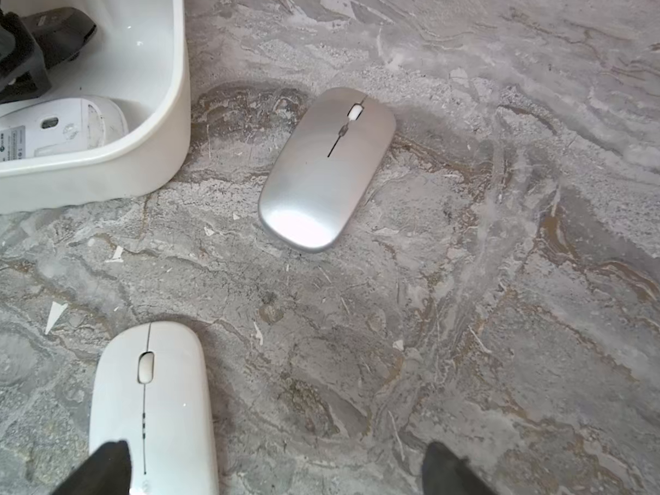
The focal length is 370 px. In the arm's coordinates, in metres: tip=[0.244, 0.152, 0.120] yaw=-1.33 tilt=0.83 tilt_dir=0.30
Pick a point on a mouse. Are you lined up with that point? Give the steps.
Mouse: pixel (331, 155)
Spot straight below the gripper: (291, 429)
Offset right in the image ~ 0.026 m
Offset up in the image ~ 0.143 m
Image right, in the arm's axes = (cos(yaw), sin(yaw)) = (cos(-1.33), sin(-1.33)) = (0.238, -0.971)
Image up, in the arm's axes = (-sin(yaw), cos(yaw)) = (0.971, 0.238)
Move = offset right * image right + offset up * image up = 0.026 * (0.238, -0.971) + 0.143 * (0.971, 0.238) = (0.145, 0.009) m
Target = tip + move = (0.244, 0.152) + (0.145, 0.009) = (0.389, 0.161) m
Distance to move = sqrt(0.145**2 + 0.009**2) = 0.145 m
Lined up (within 0.02 m)? 0.145 >= 0.02, so no
